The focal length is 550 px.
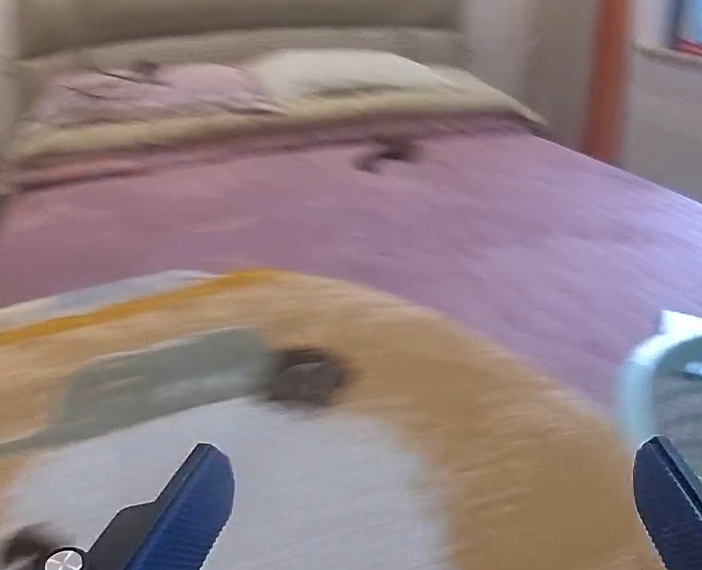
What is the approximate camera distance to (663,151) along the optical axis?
2.01 m

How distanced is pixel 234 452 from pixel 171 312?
137 mm

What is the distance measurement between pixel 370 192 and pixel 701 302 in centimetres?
74.1

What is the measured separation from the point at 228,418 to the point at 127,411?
0.06m

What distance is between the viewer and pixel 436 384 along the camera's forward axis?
0.30 meters

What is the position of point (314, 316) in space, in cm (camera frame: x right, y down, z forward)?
(-2.4, 2.0, 35.6)

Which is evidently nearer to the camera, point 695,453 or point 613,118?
point 695,453

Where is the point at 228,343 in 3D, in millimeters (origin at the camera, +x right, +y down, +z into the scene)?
(-76, 36, 335)

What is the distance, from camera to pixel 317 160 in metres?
1.48

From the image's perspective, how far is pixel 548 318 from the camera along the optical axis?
0.74 m

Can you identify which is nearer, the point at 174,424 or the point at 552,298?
the point at 174,424

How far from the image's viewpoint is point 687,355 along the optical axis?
377 millimetres

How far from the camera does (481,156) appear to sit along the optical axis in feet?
5.12

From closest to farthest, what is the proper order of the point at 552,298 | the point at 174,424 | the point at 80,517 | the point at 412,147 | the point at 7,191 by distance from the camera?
the point at 80,517
the point at 174,424
the point at 552,298
the point at 7,191
the point at 412,147

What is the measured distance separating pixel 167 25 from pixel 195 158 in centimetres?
76.0

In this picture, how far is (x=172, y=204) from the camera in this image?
118.4 centimetres

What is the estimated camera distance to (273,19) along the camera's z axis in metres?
1.98

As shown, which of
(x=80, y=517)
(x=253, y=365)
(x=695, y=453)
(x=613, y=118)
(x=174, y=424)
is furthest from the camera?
(x=613, y=118)

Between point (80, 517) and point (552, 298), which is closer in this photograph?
point (80, 517)

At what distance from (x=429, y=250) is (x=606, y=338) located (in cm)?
35.6

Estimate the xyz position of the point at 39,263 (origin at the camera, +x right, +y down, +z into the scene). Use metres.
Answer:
(-0.598, -0.045, 0.933)

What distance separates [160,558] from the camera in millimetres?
77

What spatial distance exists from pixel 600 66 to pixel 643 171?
507mm
